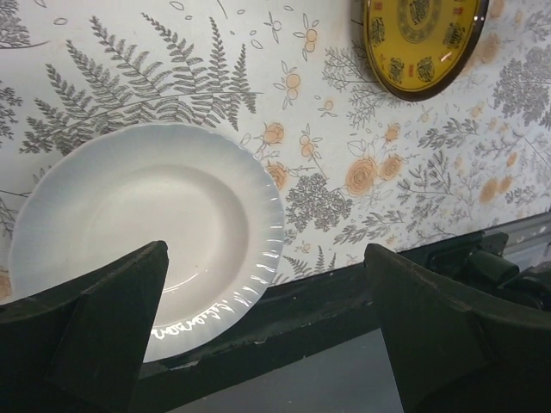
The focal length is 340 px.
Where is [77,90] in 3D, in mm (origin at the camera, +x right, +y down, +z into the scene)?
(-116, -72, 202)

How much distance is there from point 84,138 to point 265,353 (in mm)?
287

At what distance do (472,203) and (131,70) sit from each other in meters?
0.46

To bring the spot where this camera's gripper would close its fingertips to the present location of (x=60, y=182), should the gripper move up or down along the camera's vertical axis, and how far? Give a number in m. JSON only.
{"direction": "up", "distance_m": 0.033}

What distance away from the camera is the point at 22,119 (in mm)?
194

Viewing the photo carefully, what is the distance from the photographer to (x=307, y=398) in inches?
18.08

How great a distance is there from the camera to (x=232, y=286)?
10.98 inches

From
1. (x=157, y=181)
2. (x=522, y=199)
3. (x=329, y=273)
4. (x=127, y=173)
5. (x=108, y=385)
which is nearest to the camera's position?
(x=108, y=385)

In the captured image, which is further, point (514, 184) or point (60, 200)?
point (514, 184)

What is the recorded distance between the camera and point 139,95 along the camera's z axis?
0.22 meters

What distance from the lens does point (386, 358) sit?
0.53 meters

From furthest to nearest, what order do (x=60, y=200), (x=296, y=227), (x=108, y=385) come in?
(x=296, y=227)
(x=60, y=200)
(x=108, y=385)

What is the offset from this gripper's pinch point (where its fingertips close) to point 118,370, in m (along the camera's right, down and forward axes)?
(-0.045, 0.031, -0.047)

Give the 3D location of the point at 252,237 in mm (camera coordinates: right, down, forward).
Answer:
(-13, 22, 268)

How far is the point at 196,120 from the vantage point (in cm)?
24.3

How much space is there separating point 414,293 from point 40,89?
8.66 inches

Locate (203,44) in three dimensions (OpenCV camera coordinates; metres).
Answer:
(-0.044, -0.111, 0.226)

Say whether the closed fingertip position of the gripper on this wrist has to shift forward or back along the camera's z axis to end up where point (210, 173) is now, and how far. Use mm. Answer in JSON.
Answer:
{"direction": "forward", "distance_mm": 83}

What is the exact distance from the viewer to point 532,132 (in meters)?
0.48

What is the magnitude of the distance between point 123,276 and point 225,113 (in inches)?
6.85

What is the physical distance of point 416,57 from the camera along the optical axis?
1.035ft

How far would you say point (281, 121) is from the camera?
27.7cm

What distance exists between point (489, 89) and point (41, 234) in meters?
0.47

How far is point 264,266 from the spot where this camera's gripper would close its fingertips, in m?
0.13

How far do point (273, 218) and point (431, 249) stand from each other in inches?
11.99

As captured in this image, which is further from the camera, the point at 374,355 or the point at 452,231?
the point at 374,355

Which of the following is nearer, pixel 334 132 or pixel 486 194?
pixel 334 132
